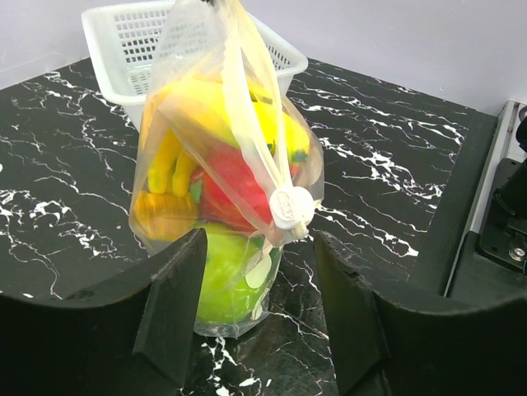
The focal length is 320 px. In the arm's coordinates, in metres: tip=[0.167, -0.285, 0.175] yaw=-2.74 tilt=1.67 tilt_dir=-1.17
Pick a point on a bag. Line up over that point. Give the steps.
Bag: pixel (229, 167)
Going straight down, the gripper lands at: (260, 242)
Gap right in the image: about -0.017 m
Gap up in the image: about 0.039 m
Image right, in the arm's axes = (cos(yaw), sin(yaw)) = (cos(-2.74), sin(-2.74)) = (-0.920, -0.391)
Image up, in the arm's axes = (-sin(yaw), cos(yaw)) = (0.391, -0.920)
Move = gap right * image right + gap up * image up = -0.017 * (-0.920, -0.391) + 0.039 * (0.391, -0.920) = (0.031, -0.029) m
New position = tip + move = (0.167, -0.285) + (0.031, -0.029) = (0.198, -0.314) m
Distance to move = sqrt(0.031^2 + (-0.029)^2) = 0.042 m
Already lined up (within 0.02 m)? 0.042 >= 0.02, so no
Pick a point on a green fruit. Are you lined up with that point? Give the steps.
Green fruit: pixel (227, 299)
Going straight down, the gripper lands at: (260, 242)
Gap right in the image: about -0.021 m
Gap up in the image: about 0.023 m, ignoring height (the point only appears below the landing spot because of the viewpoint)
Image right, in the arm's axes = (cos(yaw), sin(yaw)) = (cos(-2.74), sin(-2.74)) = (-0.920, -0.391)
Image up, in the arm's axes = (-sin(yaw), cos(yaw)) = (0.391, -0.920)
Move = gap right * image right + gap up * image up = -0.021 * (-0.920, -0.391) + 0.023 * (0.391, -0.920) = (0.028, -0.013) m
New position = tip + move = (0.167, -0.285) + (0.028, -0.013) = (0.195, -0.298) m
Distance to move = sqrt(0.028^2 + (-0.013)^2) = 0.031 m
Lined up (within 0.02 m)? 0.031 >= 0.02, so no
